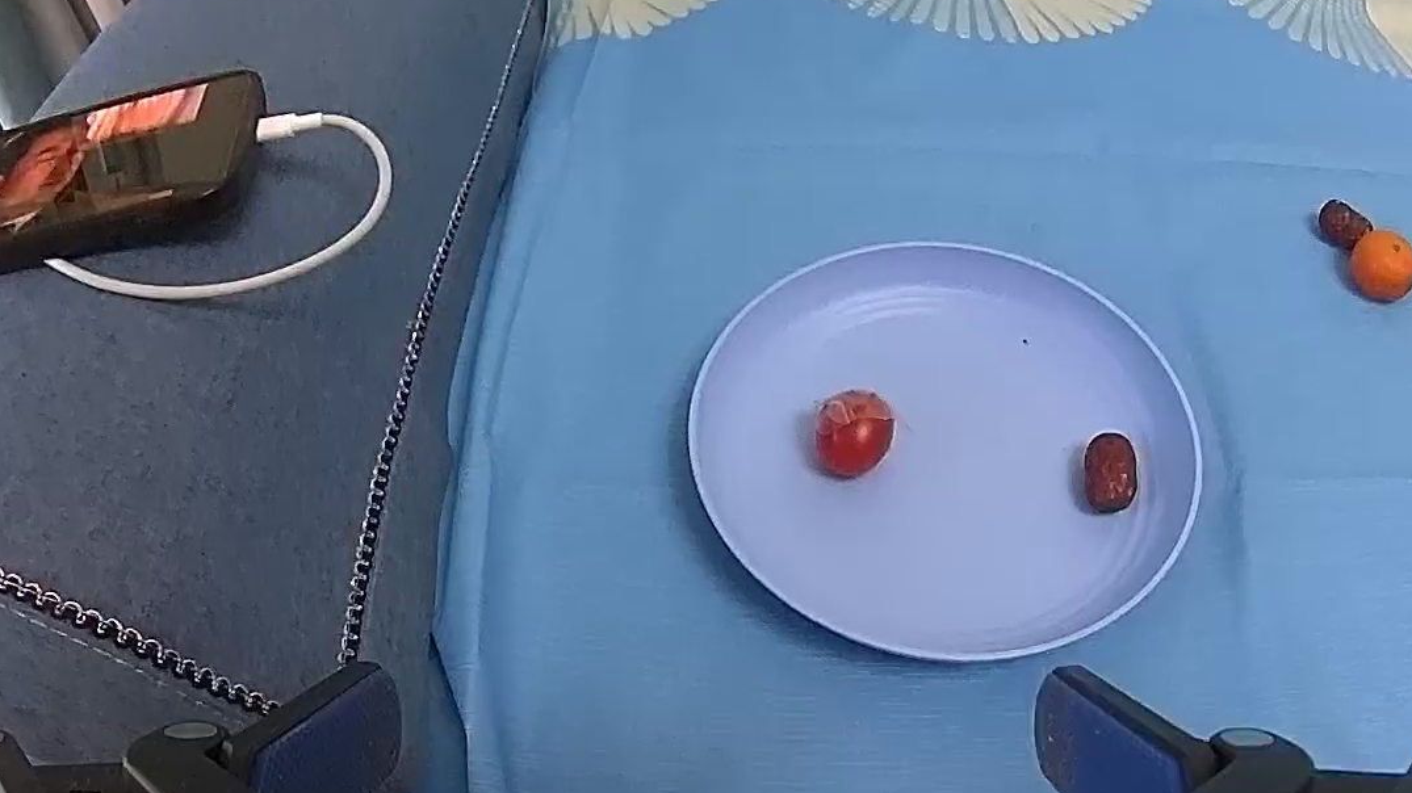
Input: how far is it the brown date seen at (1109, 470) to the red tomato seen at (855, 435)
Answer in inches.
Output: around 4.0 in
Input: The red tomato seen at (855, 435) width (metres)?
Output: around 0.033 m
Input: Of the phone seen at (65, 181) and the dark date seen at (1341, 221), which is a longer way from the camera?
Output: the dark date
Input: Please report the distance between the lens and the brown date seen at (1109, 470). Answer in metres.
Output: around 0.360 m
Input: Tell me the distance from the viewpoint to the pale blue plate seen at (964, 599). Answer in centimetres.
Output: around 35.0 cm
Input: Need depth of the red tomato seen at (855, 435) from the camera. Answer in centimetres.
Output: around 37.2 cm
